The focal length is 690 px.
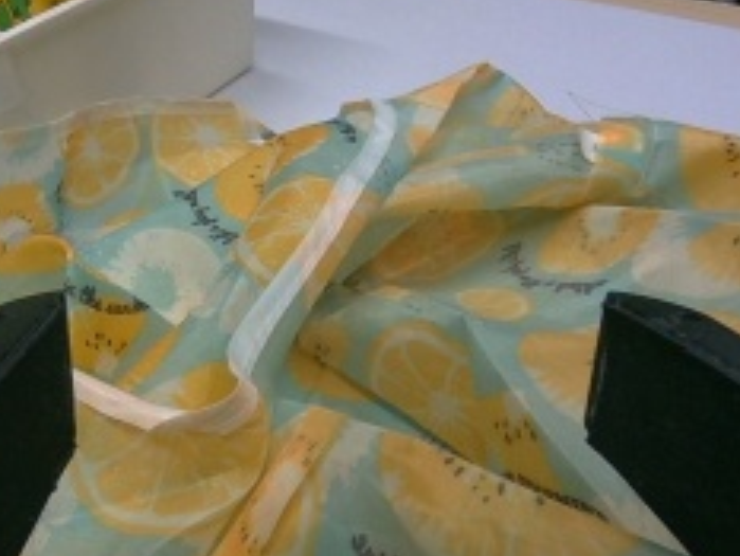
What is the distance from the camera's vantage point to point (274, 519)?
5.13 inches

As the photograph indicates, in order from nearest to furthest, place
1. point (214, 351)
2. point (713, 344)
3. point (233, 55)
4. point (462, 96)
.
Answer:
point (713, 344)
point (214, 351)
point (462, 96)
point (233, 55)

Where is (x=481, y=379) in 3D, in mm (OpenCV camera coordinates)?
(25, 24, 164)

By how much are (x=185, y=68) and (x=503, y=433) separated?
0.809 feet

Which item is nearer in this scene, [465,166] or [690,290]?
[690,290]

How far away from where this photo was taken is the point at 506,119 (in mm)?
255

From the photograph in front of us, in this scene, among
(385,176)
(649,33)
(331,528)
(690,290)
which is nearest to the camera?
(331,528)

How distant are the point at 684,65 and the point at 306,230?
10.96 inches

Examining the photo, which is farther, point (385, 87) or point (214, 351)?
point (385, 87)

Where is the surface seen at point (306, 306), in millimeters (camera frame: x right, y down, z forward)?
(-17, 7, 178)

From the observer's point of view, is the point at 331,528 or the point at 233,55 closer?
the point at 331,528

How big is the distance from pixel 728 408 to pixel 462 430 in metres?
0.101

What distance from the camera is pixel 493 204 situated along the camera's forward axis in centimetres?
21.6

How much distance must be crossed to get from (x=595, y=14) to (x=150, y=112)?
11.25 inches

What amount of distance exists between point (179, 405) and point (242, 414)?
2.0 cm

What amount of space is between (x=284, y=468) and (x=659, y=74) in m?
0.321

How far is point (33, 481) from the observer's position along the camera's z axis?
0.252ft

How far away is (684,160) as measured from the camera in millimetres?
226

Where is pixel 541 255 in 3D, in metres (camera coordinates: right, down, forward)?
(0.051, -0.007, 0.220)

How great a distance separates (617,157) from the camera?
22.4cm

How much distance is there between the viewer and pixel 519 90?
27.0 centimetres

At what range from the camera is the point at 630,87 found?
1.198 feet

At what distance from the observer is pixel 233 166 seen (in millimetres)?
240
